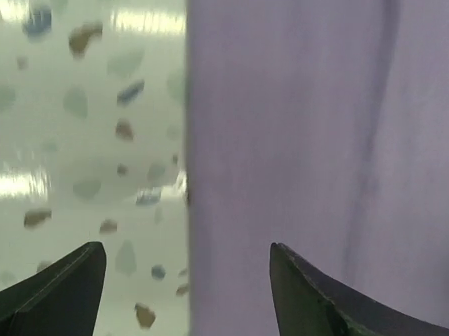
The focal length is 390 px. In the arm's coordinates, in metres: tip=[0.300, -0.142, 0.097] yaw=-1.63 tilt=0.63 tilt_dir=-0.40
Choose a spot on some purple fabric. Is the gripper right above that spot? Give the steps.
Purple fabric: pixel (355, 68)
Where the gripper would land: (157, 195)
Error right in the picture ≈ 0.120 m
Error up in the picture ≈ 0.072 m
Picture right, in the arm's axes = (cos(yaw), sin(yaw)) = (cos(-1.63), sin(-1.63)) = (-0.059, -0.998)
Picture up, in the arm's axes = (-sin(yaw), cos(yaw)) = (0.998, -0.059)
Move = error right × picture right + error up × picture up = 0.120 × (-0.059, -0.998) + 0.072 × (0.998, -0.059) = (0.065, -0.124) m
Goal = tip + move = (0.300, -0.142) + (0.065, -0.124) = (0.365, -0.266) m
Length of the move = √(0.065² + (-0.124)²) = 0.140 m
Lined up (within 0.02 m)? 0.140 ≥ 0.02, so no
